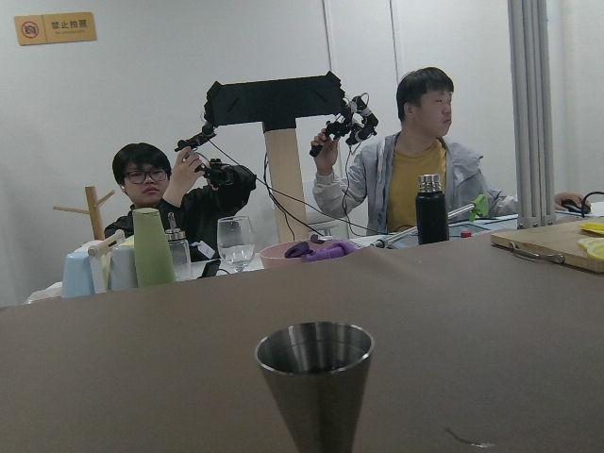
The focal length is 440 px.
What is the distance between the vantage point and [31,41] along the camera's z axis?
239.4 cm

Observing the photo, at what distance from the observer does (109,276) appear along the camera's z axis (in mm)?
847

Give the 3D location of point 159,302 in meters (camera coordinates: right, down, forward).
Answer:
(-0.215, 0.110, 0.657)

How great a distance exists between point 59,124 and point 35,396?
2.471 meters

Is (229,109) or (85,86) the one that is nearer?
(229,109)

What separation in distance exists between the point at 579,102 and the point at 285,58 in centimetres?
174.7

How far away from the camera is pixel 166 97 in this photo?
8.344ft

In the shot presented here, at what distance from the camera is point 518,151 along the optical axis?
89.8cm

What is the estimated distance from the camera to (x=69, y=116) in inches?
97.25

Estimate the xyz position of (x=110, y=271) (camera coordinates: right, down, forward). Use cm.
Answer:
(-36.9, 8.2, 84.5)

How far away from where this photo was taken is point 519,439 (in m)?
0.278

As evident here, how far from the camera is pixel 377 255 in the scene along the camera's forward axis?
82.4 cm

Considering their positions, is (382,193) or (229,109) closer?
(229,109)

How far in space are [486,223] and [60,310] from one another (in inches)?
44.69

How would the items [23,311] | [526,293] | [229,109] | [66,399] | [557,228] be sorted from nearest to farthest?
[66,399], [526,293], [23,311], [557,228], [229,109]

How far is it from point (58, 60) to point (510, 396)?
2795 mm

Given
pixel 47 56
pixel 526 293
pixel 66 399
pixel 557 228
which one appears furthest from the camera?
pixel 47 56

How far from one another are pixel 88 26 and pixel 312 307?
8.312ft

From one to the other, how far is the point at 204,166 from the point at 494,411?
1.208m

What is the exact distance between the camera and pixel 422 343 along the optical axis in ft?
1.417

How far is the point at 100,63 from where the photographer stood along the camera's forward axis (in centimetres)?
246.5

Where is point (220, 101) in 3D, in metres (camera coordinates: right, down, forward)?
(-0.248, -0.385, 1.324)

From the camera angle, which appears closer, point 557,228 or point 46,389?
point 46,389
